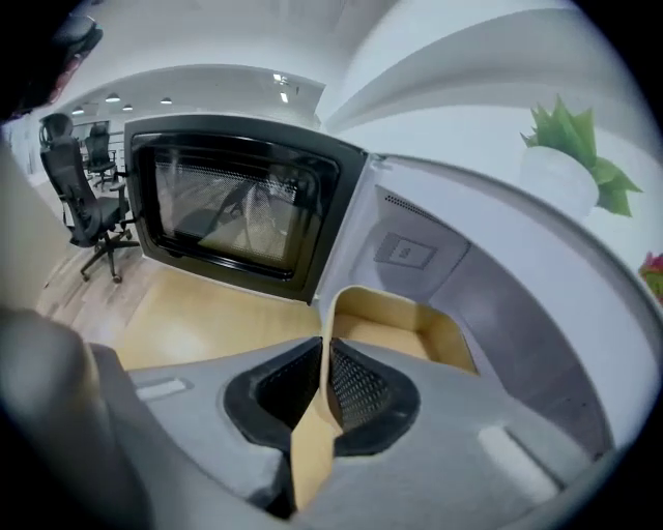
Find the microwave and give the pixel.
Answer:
(518, 299)

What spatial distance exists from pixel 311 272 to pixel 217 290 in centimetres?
17.3

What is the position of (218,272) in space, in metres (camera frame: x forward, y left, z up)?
(0.229, 0.188, -0.016)

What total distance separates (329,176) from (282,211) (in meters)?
0.077

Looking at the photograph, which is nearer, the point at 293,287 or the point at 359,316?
the point at 359,316

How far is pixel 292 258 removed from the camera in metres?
0.230

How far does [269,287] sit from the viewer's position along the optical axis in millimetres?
248

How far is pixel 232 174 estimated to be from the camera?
0.517ft

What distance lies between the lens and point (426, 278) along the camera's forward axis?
303mm

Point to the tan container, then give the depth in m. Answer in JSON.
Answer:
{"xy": [409, 316], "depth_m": 0.157}

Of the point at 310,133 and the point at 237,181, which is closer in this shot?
the point at 310,133

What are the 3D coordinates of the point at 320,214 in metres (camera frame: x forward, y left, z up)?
(0.186, 0.013, 0.059)

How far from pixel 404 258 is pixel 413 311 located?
0.410ft

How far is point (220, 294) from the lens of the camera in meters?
0.236

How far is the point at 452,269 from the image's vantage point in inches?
11.59

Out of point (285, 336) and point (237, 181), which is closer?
point (237, 181)

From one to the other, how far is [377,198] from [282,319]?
22.9cm

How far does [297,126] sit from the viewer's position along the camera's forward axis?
0.123 m

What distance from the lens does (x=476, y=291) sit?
0.258 meters
